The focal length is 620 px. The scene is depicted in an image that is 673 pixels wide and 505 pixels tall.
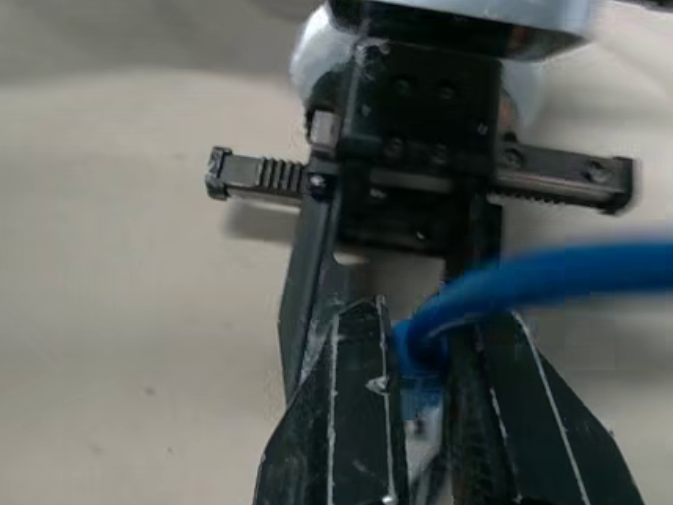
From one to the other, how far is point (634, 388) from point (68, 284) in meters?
0.149

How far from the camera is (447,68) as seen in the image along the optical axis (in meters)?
0.122

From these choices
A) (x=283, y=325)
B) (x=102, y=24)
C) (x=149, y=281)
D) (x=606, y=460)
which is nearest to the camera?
(x=606, y=460)

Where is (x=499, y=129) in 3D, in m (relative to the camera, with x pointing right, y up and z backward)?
(0.035, 0.027, -0.132)

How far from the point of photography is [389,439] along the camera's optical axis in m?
0.063

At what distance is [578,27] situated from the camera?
0.306 feet

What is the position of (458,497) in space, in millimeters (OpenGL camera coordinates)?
(15, -30, -76)

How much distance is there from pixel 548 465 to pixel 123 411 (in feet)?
0.360

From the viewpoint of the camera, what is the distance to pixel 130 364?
15.0 cm

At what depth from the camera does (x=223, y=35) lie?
21.8 cm

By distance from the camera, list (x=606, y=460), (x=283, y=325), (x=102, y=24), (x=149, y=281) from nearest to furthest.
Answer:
(x=606, y=460) < (x=283, y=325) < (x=149, y=281) < (x=102, y=24)

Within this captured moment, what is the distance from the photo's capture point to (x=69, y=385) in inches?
5.73

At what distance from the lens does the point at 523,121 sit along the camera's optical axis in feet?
0.556

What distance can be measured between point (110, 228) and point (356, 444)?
12.7cm

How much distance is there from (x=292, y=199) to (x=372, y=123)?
0.043 metres

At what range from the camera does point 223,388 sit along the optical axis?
0.150 m

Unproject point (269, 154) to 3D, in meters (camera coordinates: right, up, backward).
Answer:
(-0.021, 0.030, -0.191)

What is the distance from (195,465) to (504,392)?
0.305 ft

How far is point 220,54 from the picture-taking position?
0.700ft

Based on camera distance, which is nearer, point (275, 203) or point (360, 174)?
point (360, 174)

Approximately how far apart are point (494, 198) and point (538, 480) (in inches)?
5.11

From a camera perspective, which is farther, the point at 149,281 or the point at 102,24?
the point at 102,24

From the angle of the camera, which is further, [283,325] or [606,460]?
[283,325]
